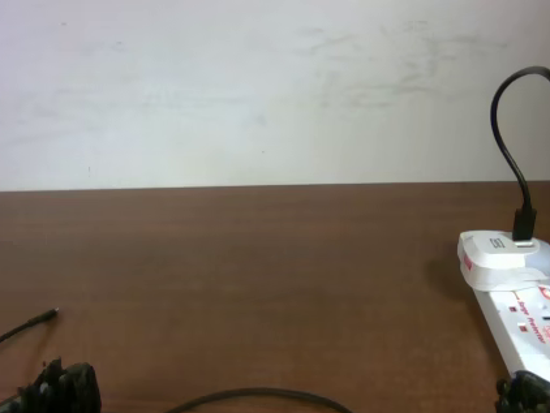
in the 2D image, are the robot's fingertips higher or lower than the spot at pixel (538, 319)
lower
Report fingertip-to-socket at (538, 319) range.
about 28.8 cm
